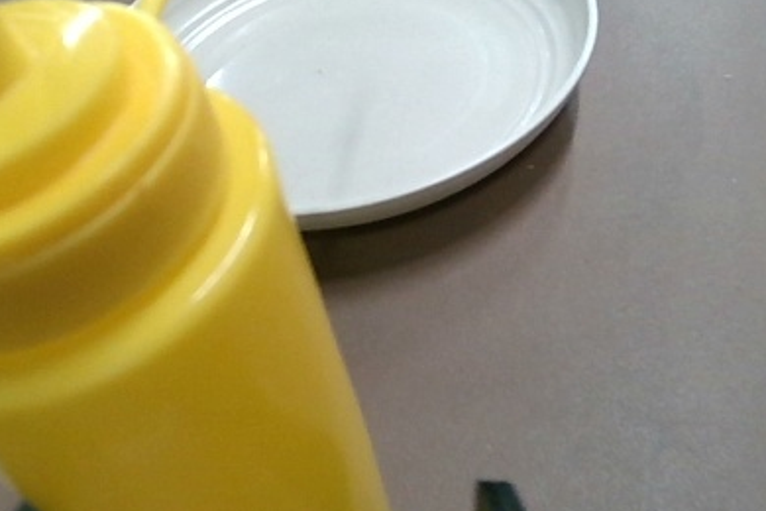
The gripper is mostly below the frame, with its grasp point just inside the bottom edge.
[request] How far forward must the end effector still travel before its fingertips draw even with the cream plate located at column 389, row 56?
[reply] 15.9 centimeters
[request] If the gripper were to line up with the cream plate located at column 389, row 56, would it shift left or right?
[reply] Right
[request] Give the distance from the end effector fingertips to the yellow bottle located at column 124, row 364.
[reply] 10.3 centimeters
